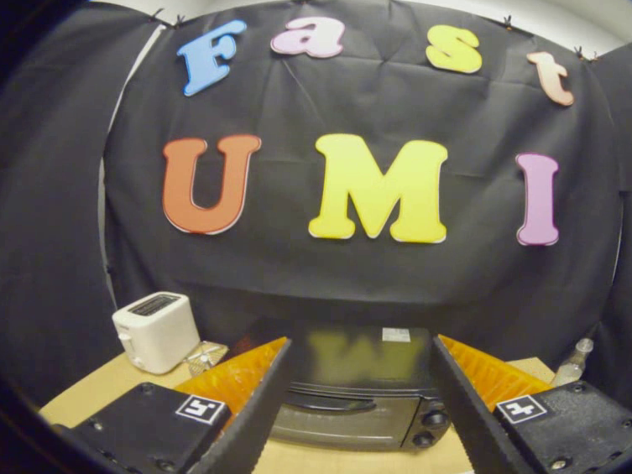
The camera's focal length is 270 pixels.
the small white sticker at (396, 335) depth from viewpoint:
435 millimetres
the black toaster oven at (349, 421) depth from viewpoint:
281 millimetres
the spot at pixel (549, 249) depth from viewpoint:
577 millimetres
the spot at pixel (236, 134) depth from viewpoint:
721 millimetres
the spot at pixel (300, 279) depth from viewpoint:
694 millimetres
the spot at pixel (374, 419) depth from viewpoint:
274 millimetres
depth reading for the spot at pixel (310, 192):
692 millimetres
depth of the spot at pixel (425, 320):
644 millimetres
